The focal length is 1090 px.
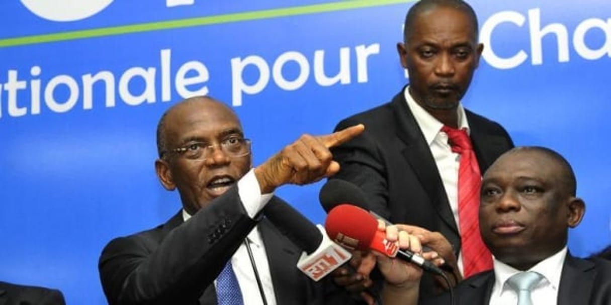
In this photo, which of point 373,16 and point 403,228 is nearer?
point 403,228

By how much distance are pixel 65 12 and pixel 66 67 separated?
0.77 ft

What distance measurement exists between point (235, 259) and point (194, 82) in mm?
1369

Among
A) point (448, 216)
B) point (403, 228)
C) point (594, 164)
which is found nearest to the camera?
point (403, 228)

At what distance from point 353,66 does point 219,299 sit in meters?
1.44

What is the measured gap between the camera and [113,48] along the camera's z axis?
14.2ft

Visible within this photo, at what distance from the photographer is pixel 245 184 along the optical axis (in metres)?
2.46

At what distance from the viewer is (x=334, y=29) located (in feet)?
13.3

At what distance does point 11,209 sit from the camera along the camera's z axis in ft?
14.3

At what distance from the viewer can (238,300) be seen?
2824 mm

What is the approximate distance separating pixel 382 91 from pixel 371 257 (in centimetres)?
143

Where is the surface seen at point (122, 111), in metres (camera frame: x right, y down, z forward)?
(-0.71, -0.16, 4.27)

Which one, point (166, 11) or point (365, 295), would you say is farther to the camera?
point (166, 11)

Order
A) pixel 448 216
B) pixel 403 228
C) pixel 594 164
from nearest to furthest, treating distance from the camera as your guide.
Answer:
1. pixel 403 228
2. pixel 448 216
3. pixel 594 164

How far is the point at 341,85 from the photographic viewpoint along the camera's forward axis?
4.01 metres

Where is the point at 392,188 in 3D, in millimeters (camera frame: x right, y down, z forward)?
(250, 104, 3137)

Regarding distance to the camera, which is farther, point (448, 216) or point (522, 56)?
point (522, 56)

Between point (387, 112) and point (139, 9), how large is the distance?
4.60ft

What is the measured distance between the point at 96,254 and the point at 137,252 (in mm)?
1386

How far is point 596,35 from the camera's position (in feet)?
12.4

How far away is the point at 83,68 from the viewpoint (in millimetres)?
4328

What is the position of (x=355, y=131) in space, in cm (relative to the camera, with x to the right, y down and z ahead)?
(11, -5, 237)

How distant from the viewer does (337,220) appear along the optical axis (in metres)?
2.35
